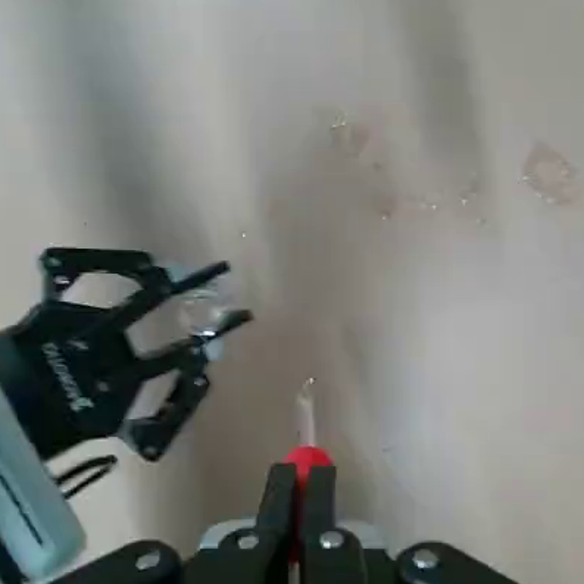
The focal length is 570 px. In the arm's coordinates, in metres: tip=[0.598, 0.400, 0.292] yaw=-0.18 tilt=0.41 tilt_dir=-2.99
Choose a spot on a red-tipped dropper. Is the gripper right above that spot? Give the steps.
Red-tipped dropper: at (306, 436)
Spot straight below the gripper: (478, 275)
Error right in the picture ~ -0.144 m
Error up in the picture ~ -0.159 m
Picture right, in the arm's axes = (cos(yaw), sin(yaw)) = (cos(-0.18), sin(-0.18)) = (0.984, -0.179)
Picture up, in the arm's axes = (-sin(yaw), cos(yaw)) = (0.179, 0.984)
Move = error right * picture right + error up * picture up = -0.144 * (0.984, -0.179) + (-0.159) * (0.179, 0.984) = (-0.170, -0.131) m
Goal = tip + move = (0.598, 0.400) + (-0.170, -0.131) = (0.428, 0.269) m
Distance to move = sqrt((-0.170)**2 + (-0.131)**2) = 0.215 m
Lined up (within 0.02 m)? 0.215 >= 0.02, so no
